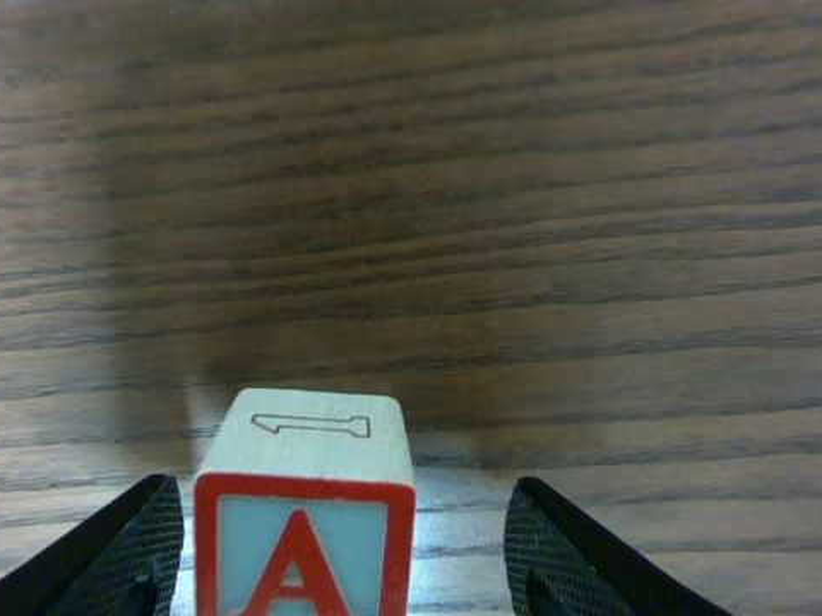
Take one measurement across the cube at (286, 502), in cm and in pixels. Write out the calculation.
Actual size ≈ 2.9 cm
Endpoints: (196, 502), (415, 502)
Apparent size = 415 - 196 = 219 px
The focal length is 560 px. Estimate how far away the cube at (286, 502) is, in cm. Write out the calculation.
Depth = focal length × actual size / apparent size = 560 × 2.9 / 219 = 7.4 cm
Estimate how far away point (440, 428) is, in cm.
10.3
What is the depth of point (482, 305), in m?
0.098
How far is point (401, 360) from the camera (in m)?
0.100
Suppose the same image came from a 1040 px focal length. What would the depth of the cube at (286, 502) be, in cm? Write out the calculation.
Depth = focal length × actual size / apparent size = 1040 × 2.9 / 219 = 13.8 cm
